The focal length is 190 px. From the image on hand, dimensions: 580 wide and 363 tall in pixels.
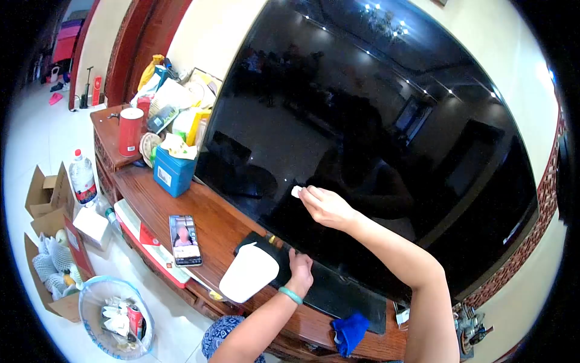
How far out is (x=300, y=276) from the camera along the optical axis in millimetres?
411

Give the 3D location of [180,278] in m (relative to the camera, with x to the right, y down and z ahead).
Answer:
(-0.309, 0.287, 0.416)

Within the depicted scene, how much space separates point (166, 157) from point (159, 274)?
43.6cm

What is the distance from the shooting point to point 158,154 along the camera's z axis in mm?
462

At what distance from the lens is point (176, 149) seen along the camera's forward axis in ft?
1.518

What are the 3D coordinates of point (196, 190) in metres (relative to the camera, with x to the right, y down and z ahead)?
(-0.321, 0.038, 0.604)

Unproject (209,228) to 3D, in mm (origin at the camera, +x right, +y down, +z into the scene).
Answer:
(-232, 146, 509)

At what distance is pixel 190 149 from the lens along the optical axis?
49.5 centimetres

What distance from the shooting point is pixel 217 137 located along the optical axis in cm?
140.3

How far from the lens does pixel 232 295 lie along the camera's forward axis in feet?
1.209

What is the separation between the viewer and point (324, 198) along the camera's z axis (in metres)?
0.375

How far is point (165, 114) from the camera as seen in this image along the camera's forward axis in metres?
0.589

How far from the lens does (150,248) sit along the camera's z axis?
1.368 ft
